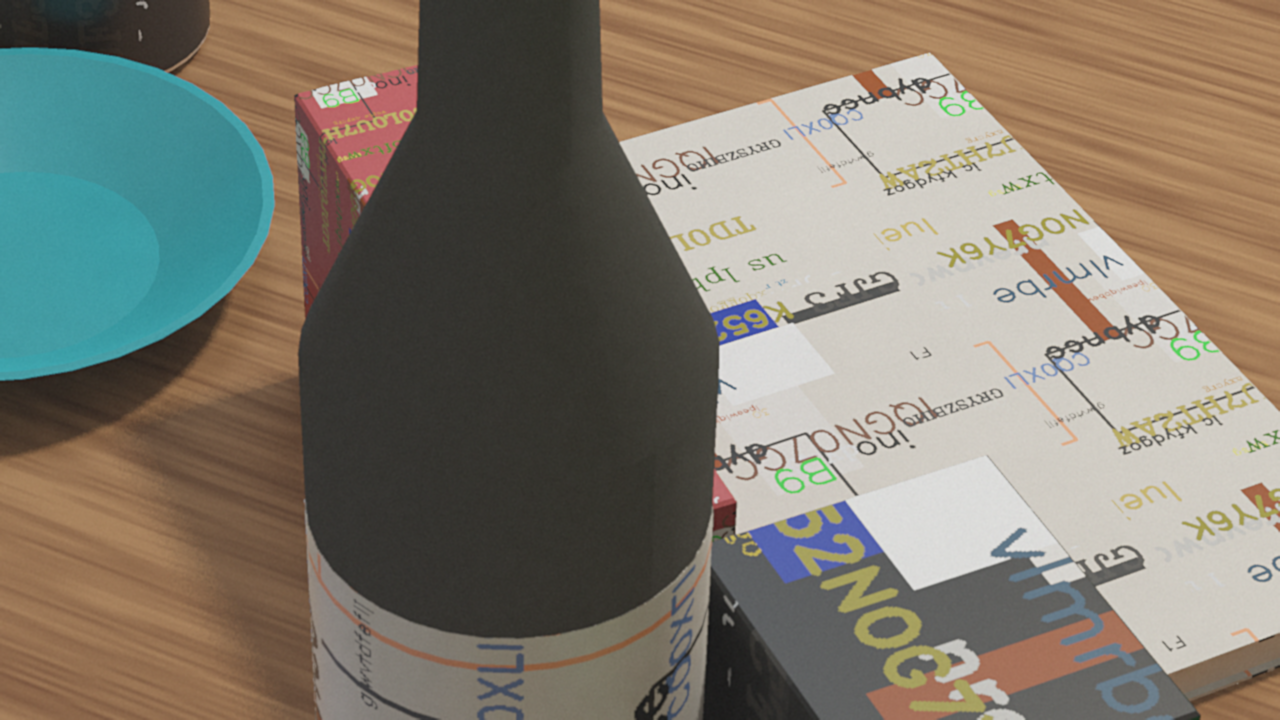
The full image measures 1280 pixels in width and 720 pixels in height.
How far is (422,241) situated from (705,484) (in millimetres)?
77

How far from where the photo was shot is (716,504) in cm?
74.7

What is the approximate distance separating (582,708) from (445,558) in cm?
4.6

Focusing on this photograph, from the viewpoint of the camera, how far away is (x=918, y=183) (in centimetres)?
96.0

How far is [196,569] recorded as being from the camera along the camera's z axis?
2.810 ft

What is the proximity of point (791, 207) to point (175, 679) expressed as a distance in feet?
0.74

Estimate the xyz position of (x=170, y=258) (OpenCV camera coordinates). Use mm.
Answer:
(-125, -27, 939)

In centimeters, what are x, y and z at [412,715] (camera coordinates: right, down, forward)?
(-4.2, 6.5, 64.7)

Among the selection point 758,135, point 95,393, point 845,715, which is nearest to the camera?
point 845,715

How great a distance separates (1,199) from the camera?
959 millimetres

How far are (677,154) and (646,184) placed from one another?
0.02 m

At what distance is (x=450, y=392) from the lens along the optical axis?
1.973 feet

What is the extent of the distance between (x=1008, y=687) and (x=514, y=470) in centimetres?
11.6

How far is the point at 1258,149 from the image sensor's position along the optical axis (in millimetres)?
997

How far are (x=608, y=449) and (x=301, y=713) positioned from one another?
0.23 meters

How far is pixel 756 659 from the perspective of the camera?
2.212 ft

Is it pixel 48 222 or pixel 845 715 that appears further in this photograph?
pixel 48 222

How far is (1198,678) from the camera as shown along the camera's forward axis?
0.83 meters

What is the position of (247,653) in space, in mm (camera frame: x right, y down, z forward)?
(-93, 70, 835)

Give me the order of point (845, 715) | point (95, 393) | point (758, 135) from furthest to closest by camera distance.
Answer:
point (758, 135) > point (95, 393) > point (845, 715)

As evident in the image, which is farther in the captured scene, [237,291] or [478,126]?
[237,291]

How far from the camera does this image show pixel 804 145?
97.2cm

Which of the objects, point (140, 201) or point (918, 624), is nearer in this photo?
point (918, 624)
